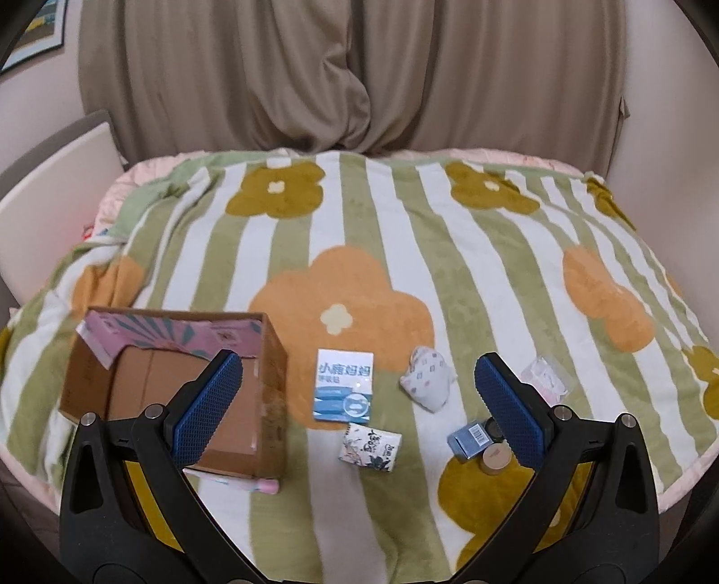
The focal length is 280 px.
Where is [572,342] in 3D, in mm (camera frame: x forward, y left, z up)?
(346, -350, -112)

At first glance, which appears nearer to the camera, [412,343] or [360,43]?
[412,343]

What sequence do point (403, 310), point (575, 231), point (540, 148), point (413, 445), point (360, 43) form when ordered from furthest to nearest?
1. point (540, 148)
2. point (360, 43)
3. point (575, 231)
4. point (403, 310)
5. point (413, 445)

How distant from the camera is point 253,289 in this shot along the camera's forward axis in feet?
1.419

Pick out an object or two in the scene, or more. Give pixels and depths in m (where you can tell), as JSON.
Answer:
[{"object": "blue-and-white packet", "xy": [345, 391], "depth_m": 0.295}, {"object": "patterned small box", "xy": [371, 452], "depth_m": 0.254}, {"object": "rolled patterned cloth", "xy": [427, 380], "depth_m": 0.295}, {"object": "headboard", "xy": [54, 189]}, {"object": "blanket", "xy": [405, 252], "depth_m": 0.489}, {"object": "open cardboard box", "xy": [265, 360], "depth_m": 0.247}]

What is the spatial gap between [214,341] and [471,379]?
0.330 m

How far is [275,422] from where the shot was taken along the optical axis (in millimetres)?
243

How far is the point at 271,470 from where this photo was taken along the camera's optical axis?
20.1cm

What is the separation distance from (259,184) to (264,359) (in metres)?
0.557

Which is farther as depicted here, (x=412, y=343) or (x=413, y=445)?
(x=412, y=343)

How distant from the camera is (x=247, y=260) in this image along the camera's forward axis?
1.544 feet

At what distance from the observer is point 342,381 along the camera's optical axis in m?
0.300

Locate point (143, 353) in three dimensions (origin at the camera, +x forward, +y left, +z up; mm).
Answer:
(320, 339, -124)

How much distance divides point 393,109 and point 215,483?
0.938 metres

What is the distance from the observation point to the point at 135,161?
83.2 centimetres

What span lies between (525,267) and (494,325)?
0.461 ft

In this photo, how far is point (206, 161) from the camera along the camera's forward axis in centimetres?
71.1

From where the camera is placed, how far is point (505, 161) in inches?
30.94
